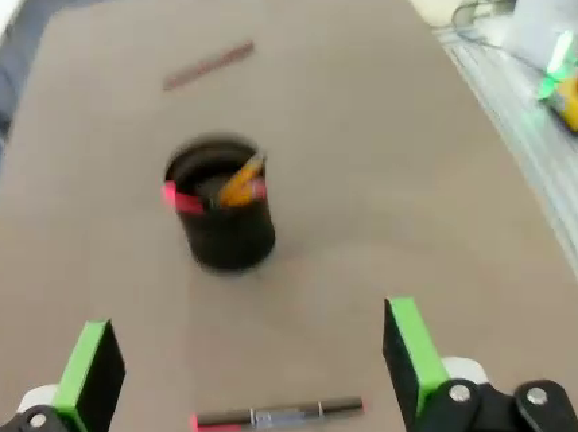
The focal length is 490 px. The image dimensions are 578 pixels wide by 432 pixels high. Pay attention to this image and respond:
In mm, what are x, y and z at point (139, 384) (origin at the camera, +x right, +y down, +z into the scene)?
(-123, 144, 384)

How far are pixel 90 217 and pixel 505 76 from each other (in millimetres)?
702

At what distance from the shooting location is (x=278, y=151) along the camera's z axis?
52.8 centimetres

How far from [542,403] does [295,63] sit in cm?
57.7

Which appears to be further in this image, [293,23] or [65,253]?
[293,23]

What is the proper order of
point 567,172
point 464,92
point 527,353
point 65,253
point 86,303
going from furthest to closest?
point 567,172
point 464,92
point 65,253
point 86,303
point 527,353

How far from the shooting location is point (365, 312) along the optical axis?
41.4 centimetres

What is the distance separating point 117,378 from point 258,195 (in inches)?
9.81

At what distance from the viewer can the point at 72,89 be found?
62.2cm

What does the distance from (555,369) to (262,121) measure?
404 mm

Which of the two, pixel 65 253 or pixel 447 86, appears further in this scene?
pixel 447 86

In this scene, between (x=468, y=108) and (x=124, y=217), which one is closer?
(x=124, y=217)

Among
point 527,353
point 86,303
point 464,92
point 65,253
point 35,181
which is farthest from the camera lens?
point 464,92

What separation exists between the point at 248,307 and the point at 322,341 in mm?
72

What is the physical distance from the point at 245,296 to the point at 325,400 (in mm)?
117

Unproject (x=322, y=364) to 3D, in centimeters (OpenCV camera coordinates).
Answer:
(2.9, 12.2, 39.0)

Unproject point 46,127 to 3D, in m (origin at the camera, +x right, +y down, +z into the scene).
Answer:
(-0.317, -0.115, 0.579)

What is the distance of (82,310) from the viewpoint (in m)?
0.426

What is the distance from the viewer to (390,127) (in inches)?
21.28

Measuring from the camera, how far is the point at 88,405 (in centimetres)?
11.0

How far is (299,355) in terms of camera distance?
15.55 inches

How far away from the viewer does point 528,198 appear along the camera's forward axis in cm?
47.0

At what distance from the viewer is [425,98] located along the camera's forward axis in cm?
56.5
